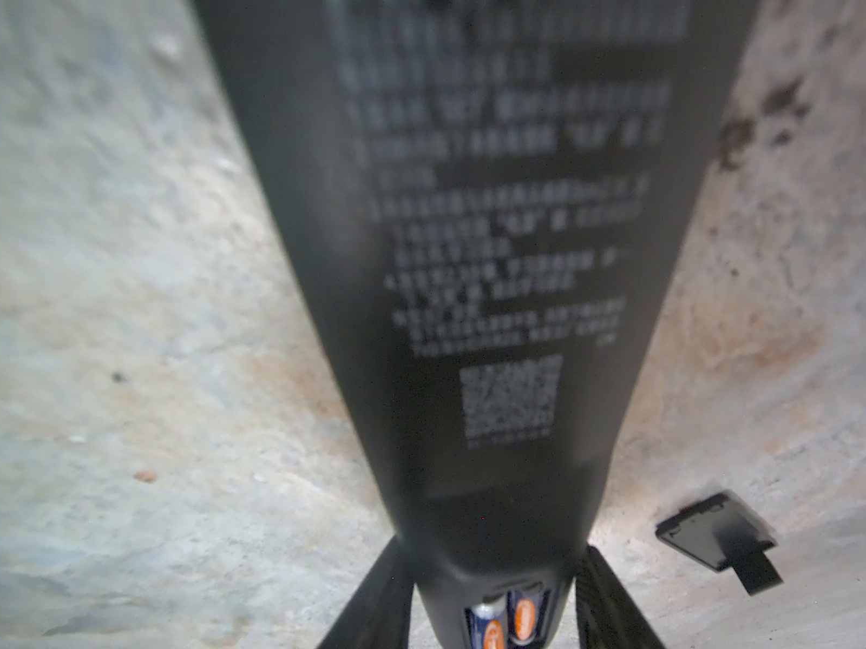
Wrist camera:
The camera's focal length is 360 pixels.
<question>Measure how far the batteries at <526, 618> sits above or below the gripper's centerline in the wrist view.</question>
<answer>Down by 1.1 cm.</answer>
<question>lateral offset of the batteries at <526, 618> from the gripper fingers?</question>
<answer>Right by 1.1 cm.</answer>
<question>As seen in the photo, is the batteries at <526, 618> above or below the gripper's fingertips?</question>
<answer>Below.</answer>
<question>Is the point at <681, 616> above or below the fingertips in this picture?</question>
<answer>Below.</answer>
